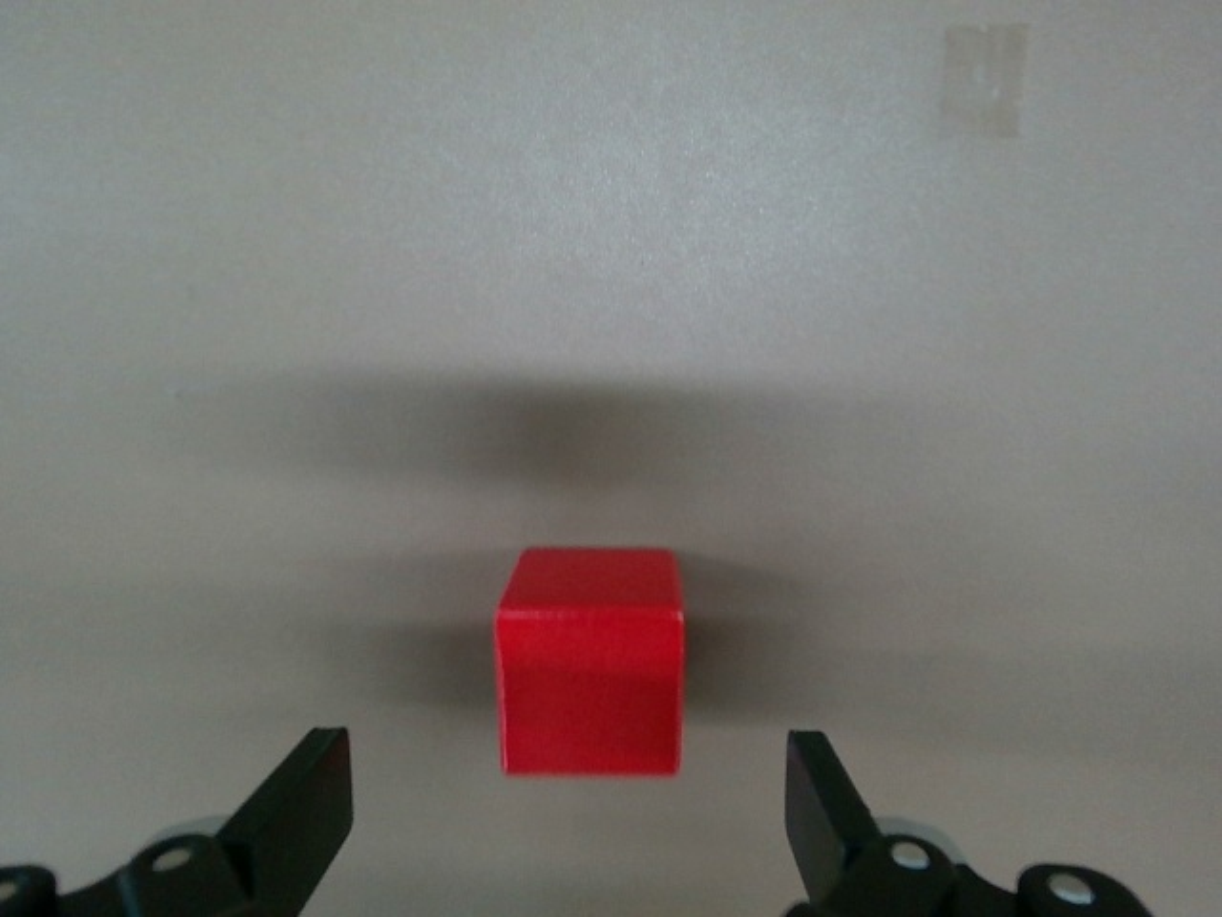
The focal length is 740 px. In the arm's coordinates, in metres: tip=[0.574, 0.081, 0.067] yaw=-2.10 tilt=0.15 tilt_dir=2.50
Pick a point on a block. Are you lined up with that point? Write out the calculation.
Block: at (590, 660)
Where the gripper would land: (578, 679)
Error right in the image ≈ 0.003 m
Error up in the image ≈ 0.005 m
Image right, in the arm's axes = (cos(yaw), sin(yaw)) = (cos(-2.10), sin(-2.10)) = (-0.505, -0.863)
Image up, in the arm's axes = (-sin(yaw), cos(yaw)) = (0.863, -0.505)
Move = error right · image right + error up · image up = 0.003 · (-0.505, -0.863) + 0.005 · (0.863, -0.505) = (0.003, -0.005) m
Target = tip + move = (0.574, 0.081) + (0.003, -0.005) = (0.577, 0.076) m
Length of the move = √(0.003² + (-0.005)²) = 0.006 m
Lined up (within 0.02 m)? 0.006 < 0.02, so yes
